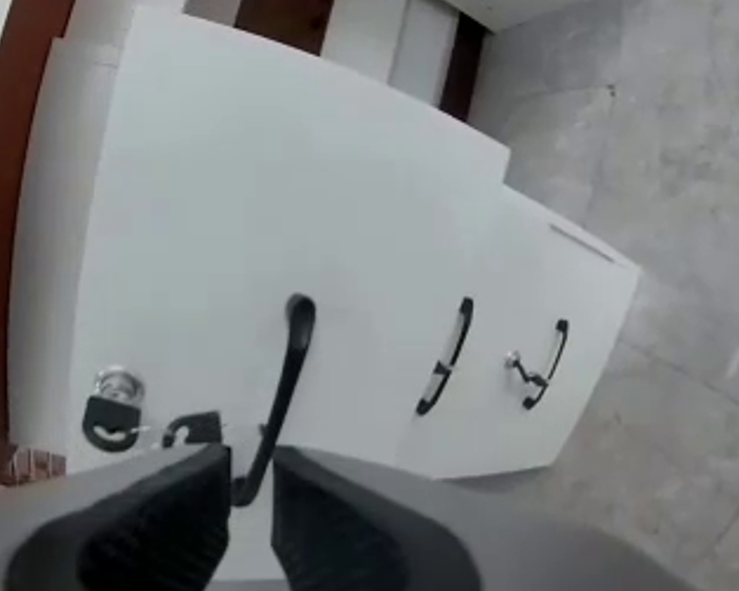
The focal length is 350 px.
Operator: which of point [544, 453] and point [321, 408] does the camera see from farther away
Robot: point [544, 453]
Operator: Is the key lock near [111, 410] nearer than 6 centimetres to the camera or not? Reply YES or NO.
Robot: NO
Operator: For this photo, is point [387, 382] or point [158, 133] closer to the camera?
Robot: point [158, 133]
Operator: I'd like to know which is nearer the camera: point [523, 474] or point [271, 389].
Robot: point [271, 389]
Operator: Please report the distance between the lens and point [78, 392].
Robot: 11.4 centimetres
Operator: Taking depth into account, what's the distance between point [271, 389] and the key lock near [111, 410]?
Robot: 7.1 centimetres
